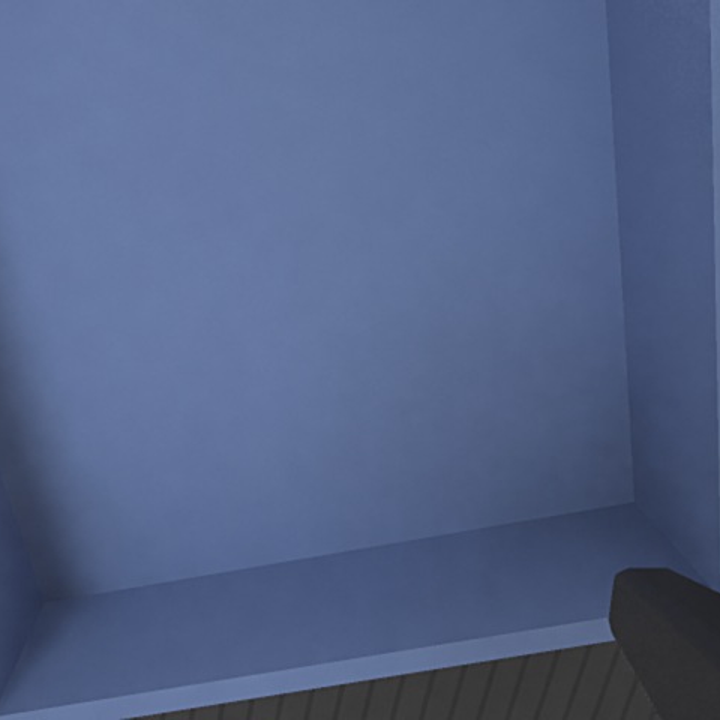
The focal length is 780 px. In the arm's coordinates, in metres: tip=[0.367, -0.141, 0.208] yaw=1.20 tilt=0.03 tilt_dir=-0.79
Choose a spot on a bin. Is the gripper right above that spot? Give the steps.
Bin: at (278, 327)
Going straight down, the gripper lands at: (270, 301)
Offset right in the image ~ 0.002 m
Offset up in the image ~ -0.008 m
Image right, in the arm's axes = (cos(yaw), sin(yaw)) = (cos(1.20), sin(1.20)) = (0.362, 0.932)
Image up, in the arm's axes = (-sin(yaw), cos(yaw)) = (-0.932, 0.362)
Move = offset right * image right + offset up * image up = 0.002 * (0.362, 0.932) + (-0.008) * (-0.932, 0.362) = (0.008, -0.001) m
New position = tip + move = (0.367, -0.141) + (0.008, -0.001) = (0.375, -0.142) m
Length of the move = sqrt(0.008**2 + (-0.001)**2) = 0.008 m
Lined up (within 0.02 m)? 0.008 < 0.02, so yes
